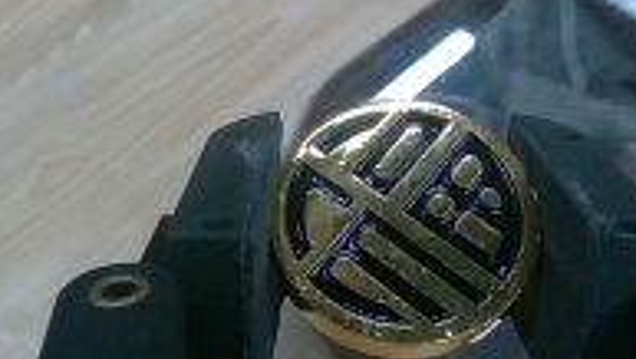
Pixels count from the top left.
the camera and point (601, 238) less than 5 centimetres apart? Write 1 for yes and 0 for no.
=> 0
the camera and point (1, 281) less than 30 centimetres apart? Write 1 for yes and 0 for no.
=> 1
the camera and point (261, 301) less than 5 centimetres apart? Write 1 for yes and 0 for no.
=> 0
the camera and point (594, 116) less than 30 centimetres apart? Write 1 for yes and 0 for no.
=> 1
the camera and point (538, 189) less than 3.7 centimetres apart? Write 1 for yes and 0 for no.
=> 0
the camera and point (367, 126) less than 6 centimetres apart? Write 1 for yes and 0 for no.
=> 0
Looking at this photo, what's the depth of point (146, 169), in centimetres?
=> Approximately 24.8 centimetres.
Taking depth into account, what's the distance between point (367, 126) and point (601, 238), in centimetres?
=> They're about 3.4 centimetres apart.
